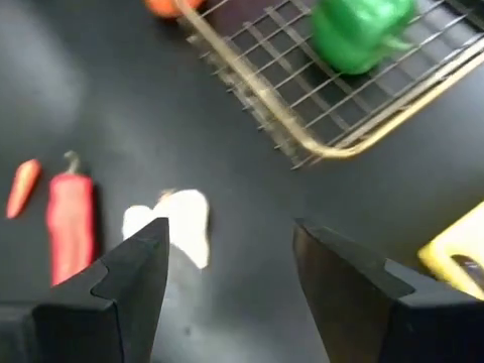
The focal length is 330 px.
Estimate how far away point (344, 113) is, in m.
0.306
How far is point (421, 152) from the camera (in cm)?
28.8
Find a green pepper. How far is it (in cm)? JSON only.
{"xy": [358, 25], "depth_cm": 25.8}
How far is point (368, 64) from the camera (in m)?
0.280
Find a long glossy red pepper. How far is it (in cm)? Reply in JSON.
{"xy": [70, 213], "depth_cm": 28.0}
